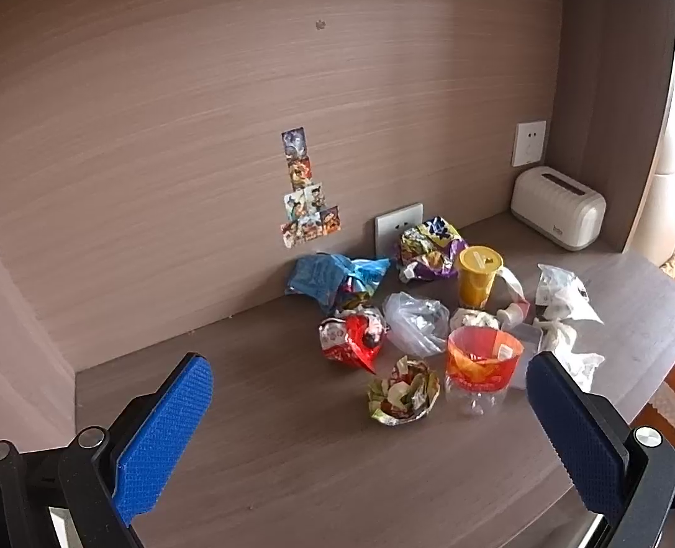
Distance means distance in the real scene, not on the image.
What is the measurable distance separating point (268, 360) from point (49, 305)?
0.305m

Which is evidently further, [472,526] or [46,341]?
[46,341]

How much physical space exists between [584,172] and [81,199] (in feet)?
2.590

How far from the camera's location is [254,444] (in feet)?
1.253

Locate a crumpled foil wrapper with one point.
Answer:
(403,391)

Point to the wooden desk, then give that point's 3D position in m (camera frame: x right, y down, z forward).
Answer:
(302, 471), at (-0.039, 0.203, 0.355)

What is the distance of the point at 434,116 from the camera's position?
49.8 cm

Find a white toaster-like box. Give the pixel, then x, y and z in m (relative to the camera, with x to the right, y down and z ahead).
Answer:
[557,208], at (0.374, -0.110, 0.567)

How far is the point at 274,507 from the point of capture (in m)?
0.324

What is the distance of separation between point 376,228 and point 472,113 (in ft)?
0.768

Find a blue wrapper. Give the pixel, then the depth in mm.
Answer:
[330,277], 494 mm

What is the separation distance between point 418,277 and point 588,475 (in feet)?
1.538

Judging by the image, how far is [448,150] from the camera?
0.545 meters

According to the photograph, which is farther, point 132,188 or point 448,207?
point 448,207

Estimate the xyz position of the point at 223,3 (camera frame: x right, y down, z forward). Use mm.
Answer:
(-121, -271, 304)

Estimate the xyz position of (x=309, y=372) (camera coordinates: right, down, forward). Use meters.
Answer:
(-0.035, 0.120, 0.454)

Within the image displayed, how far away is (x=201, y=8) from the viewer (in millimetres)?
297

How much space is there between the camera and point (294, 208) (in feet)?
1.602

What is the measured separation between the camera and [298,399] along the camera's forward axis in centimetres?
42.5

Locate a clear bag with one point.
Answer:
[415,320]

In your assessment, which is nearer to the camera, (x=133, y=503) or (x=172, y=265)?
(x=133, y=503)

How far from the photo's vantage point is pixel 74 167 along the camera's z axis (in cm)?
32.9

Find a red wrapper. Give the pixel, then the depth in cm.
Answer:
[353, 336], 43.0 cm
